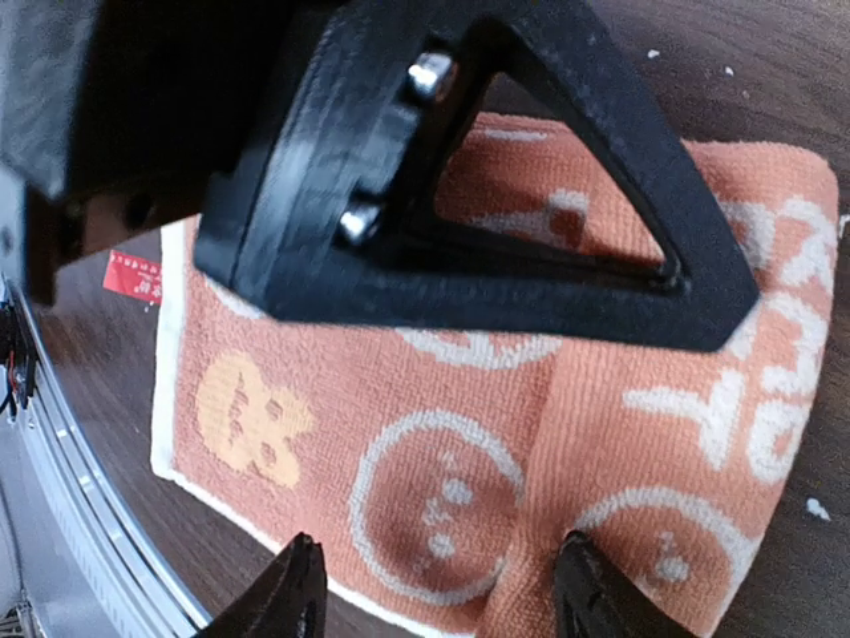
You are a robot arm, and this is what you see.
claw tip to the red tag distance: 14.4 cm
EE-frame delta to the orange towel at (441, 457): 0.1 cm right; 1.6 cm up; 1.8 cm forward
